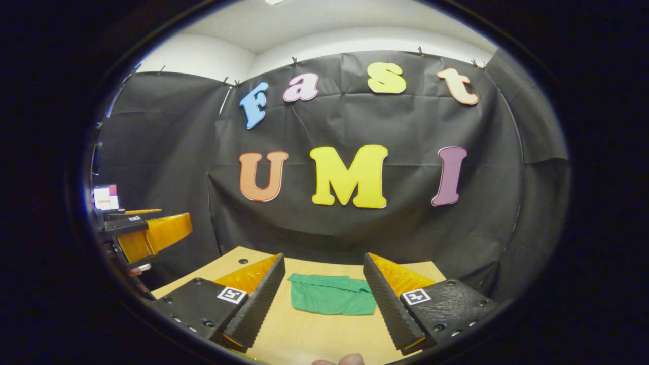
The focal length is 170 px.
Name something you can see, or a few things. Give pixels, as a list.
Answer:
- table (314, 334)

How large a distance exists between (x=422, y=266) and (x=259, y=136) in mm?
1214

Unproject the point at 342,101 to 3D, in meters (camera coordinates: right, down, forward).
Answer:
(0.084, -0.482, 0.705)

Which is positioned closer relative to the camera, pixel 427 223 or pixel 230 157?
pixel 427 223

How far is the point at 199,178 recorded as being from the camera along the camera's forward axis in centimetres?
79.7

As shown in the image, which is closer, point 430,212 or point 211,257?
point 430,212

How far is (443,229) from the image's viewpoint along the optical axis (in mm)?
611

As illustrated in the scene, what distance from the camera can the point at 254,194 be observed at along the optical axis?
85.8 centimetres

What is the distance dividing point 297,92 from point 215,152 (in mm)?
703

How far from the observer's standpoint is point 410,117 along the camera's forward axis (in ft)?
2.021

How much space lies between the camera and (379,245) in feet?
2.348

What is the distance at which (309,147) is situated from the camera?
2.547 feet

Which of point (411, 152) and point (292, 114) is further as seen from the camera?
point (292, 114)

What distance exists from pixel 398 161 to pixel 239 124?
0.993 metres

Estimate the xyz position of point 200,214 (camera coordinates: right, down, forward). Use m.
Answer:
(-0.783, 0.200, 0.784)

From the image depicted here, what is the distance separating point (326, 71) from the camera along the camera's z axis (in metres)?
0.722

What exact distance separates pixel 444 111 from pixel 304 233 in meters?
1.002

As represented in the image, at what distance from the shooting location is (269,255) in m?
0.779
